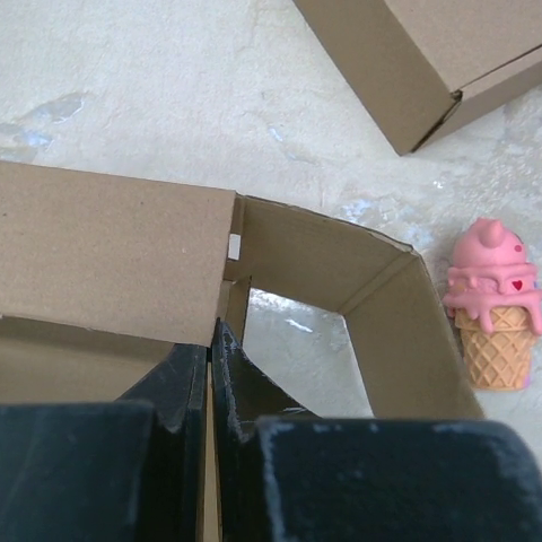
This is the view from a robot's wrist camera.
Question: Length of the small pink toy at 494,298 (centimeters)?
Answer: ~7.0 centimetres

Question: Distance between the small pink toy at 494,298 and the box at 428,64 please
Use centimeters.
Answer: ~9.8 centimetres

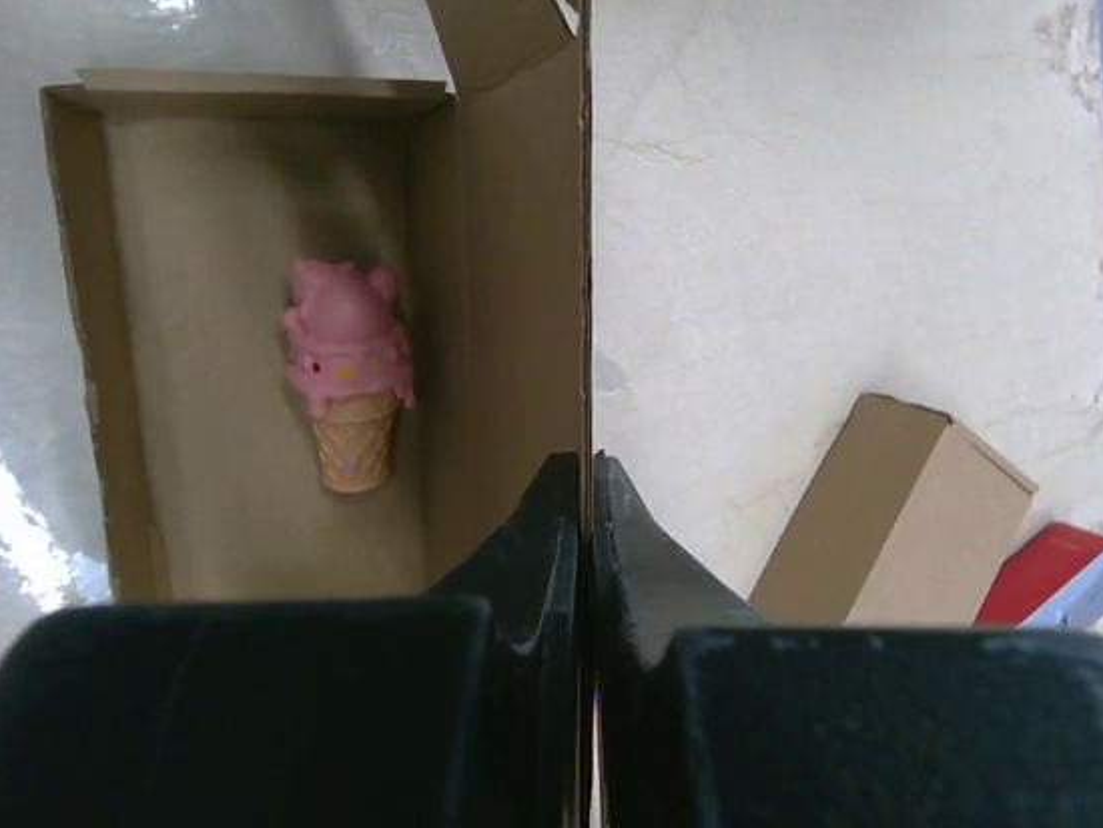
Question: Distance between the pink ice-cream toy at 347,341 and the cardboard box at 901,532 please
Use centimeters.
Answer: ~26.0 centimetres

